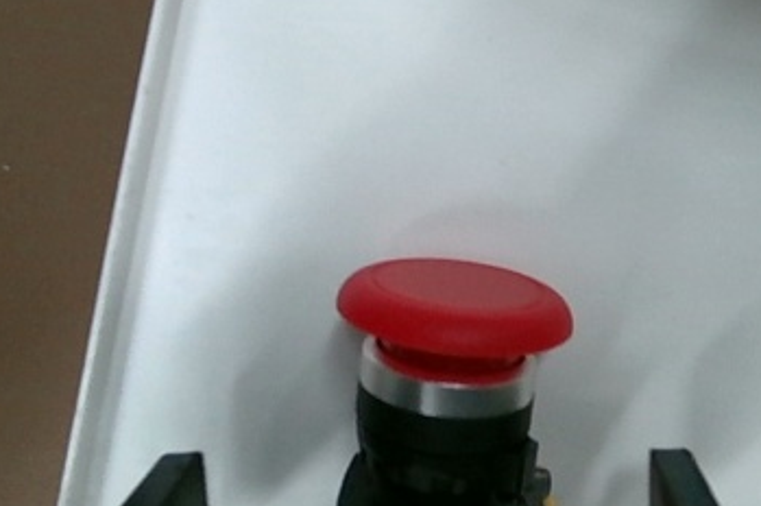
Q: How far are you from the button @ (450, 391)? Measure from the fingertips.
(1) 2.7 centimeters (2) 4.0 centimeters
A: 2
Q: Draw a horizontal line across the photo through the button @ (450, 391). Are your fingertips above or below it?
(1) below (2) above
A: 1
